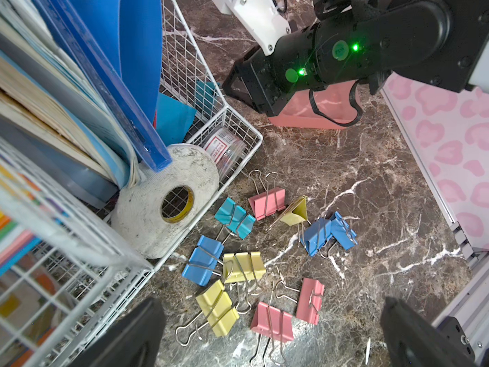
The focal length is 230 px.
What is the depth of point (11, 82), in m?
0.122
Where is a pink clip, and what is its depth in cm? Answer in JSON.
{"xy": [265, 311], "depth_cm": 29.9}
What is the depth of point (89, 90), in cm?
14.8
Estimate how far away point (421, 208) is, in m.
0.470
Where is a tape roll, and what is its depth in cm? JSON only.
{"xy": [150, 231], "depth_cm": 22.9}
